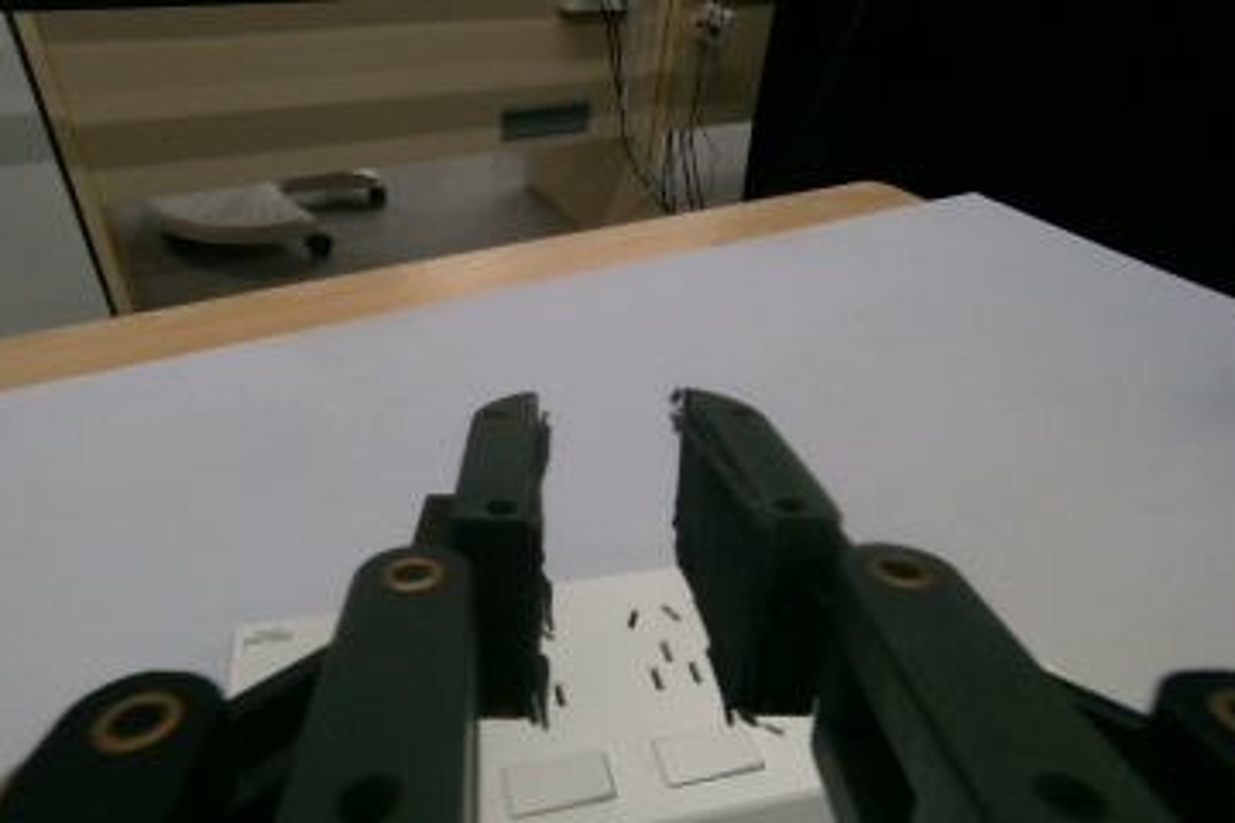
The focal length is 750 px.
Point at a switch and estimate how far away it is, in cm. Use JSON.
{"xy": [704, 756], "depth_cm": 21.2}
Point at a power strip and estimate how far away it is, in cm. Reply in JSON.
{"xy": [639, 756], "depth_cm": 21.1}
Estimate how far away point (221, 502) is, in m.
0.316
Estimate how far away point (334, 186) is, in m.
1.967
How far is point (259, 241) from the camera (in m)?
1.696
